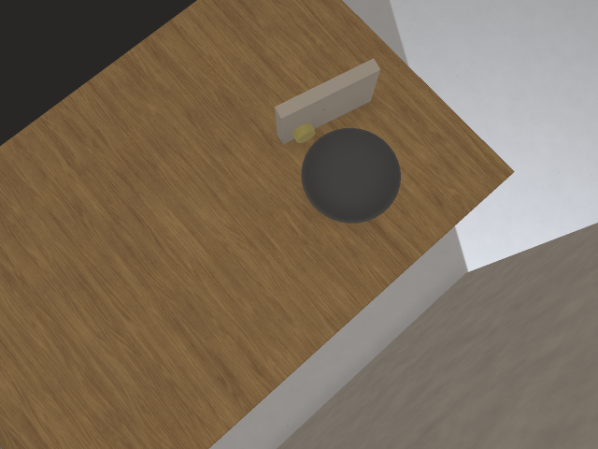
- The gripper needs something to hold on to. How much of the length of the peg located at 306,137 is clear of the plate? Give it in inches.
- 0.8 inches
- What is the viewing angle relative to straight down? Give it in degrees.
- 12°
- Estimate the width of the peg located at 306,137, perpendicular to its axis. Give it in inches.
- 1.7 inches
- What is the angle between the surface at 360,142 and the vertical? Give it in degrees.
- 35°
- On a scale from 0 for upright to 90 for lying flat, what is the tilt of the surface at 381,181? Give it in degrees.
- 50°
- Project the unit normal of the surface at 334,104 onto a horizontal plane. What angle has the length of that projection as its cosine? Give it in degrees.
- 0°
